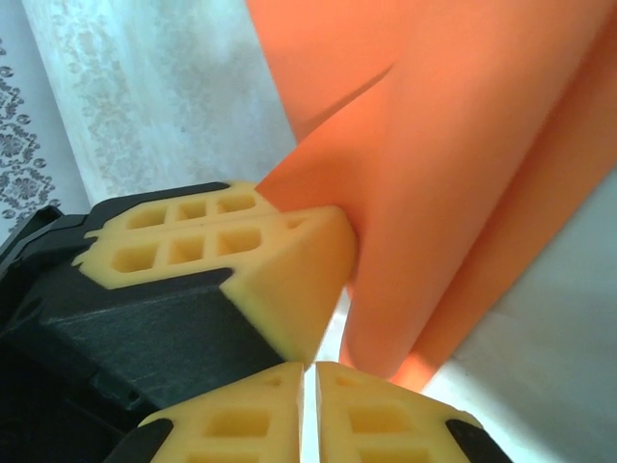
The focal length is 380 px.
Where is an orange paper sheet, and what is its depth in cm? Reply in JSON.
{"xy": [459, 134], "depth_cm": 6.0}
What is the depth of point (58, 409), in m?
0.076
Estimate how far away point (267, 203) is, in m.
0.097
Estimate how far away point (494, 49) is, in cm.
5.2
